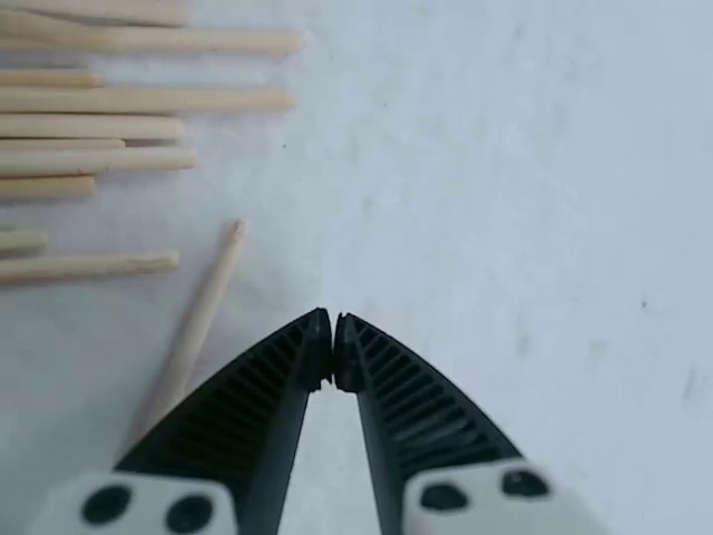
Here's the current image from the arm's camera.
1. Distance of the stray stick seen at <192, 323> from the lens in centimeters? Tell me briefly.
Estimated at 14.7 cm.
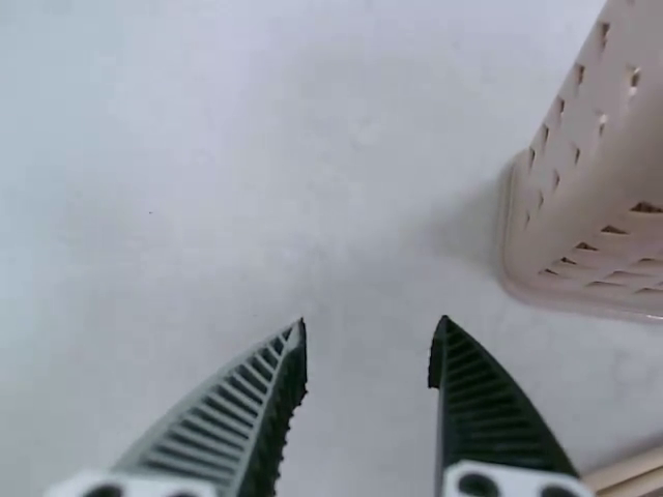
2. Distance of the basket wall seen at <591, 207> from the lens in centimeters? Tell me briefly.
Estimated at 11.8 cm.
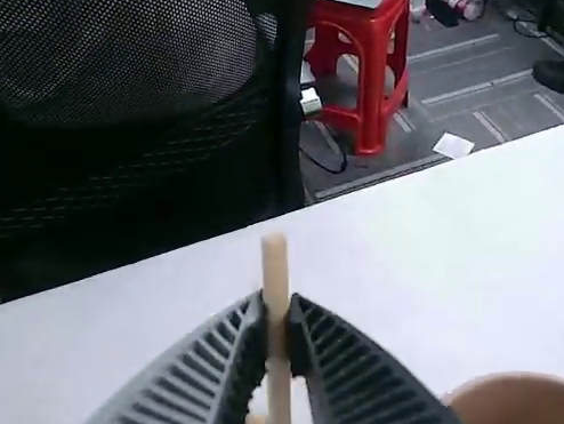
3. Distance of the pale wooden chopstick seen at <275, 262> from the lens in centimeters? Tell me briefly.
Estimated at 12.3 cm.
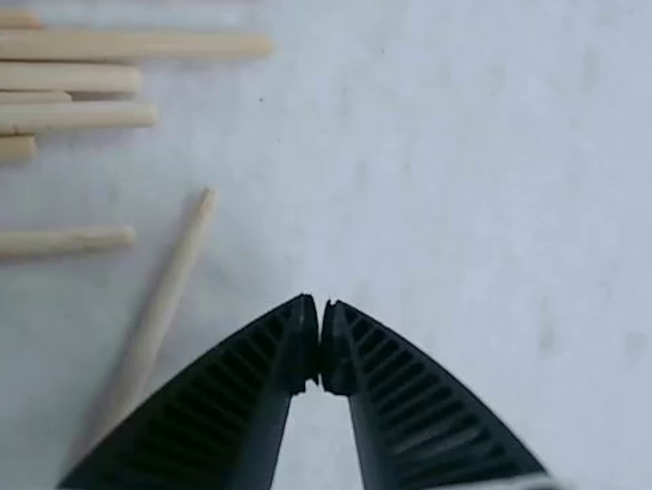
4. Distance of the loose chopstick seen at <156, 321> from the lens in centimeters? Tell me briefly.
Estimated at 14.9 cm.
